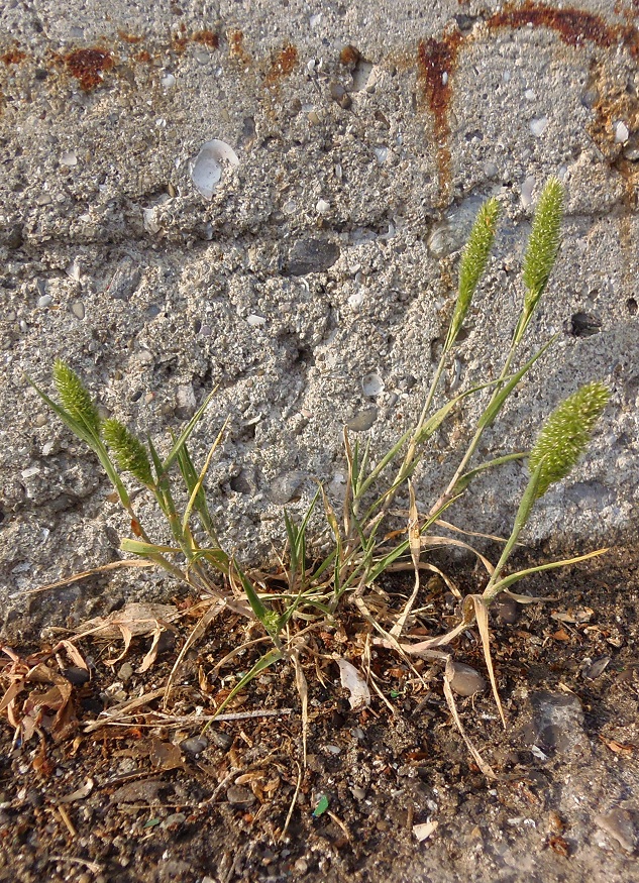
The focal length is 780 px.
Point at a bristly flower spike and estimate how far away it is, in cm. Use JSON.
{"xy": [472, 263], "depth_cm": 24.8}
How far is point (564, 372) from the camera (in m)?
0.302
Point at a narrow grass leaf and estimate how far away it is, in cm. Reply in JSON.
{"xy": [537, 570], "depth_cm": 24.6}
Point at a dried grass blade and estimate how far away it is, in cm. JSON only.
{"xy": [414, 557], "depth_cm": 27.1}
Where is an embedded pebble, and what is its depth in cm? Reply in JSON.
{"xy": [556, 724], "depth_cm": 25.1}
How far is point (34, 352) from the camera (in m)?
0.269
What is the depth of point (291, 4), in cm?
27.2
